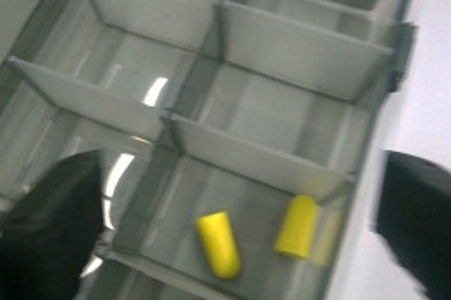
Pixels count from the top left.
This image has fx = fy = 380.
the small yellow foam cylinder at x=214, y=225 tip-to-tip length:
2.5 centimeters
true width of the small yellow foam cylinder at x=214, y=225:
1.1 centimeters
